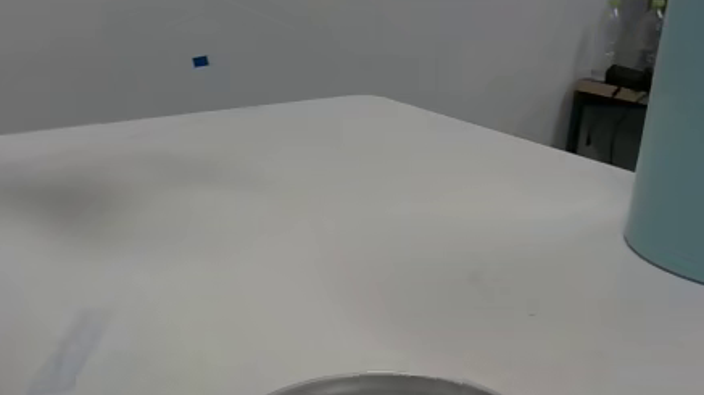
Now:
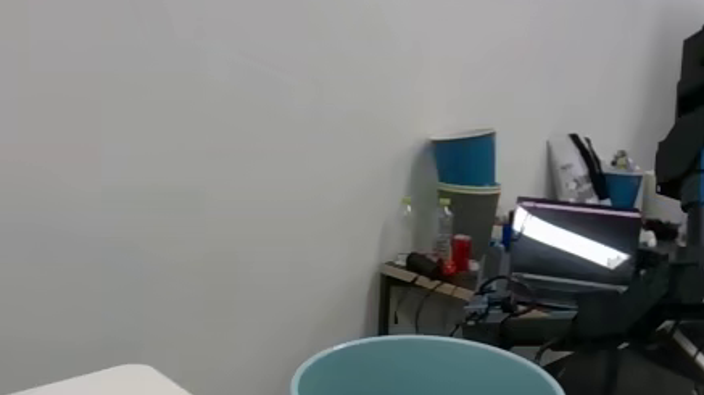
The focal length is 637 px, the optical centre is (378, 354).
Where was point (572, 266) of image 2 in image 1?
out of view
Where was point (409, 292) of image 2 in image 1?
[606, 111]
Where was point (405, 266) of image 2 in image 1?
[604, 81]
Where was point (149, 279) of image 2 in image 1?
[347, 68]
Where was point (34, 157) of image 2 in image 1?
out of view
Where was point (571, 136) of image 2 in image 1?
out of view
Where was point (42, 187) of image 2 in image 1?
out of view
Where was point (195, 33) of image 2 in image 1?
out of view
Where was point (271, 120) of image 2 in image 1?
out of view
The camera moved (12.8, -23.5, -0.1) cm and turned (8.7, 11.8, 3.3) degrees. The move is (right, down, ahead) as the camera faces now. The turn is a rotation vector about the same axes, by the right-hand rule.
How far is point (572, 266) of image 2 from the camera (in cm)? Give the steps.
In image 1: out of view, so can't triangulate
Estimated depth ≈ 181.8 cm
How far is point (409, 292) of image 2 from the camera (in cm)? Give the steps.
In image 1: (606, 111)
Lens distortion: small
Without the rotation = (606, 111) rotated by (-8.7, -11.8, -3.3) degrees = (449, 217)
Shift in y = 217 - 292 = -75 px
Pixels from centre = 217 - 354 = -137 px
Depth = (focal length × move down - pixels from centre × move ahead) / shift = (637 × (-23.5) - (-137) × (-0.1)) / (-75) = (-14969.5 - 13.7) / (-75) = -14983.2 / (-75) = 199.8 cm
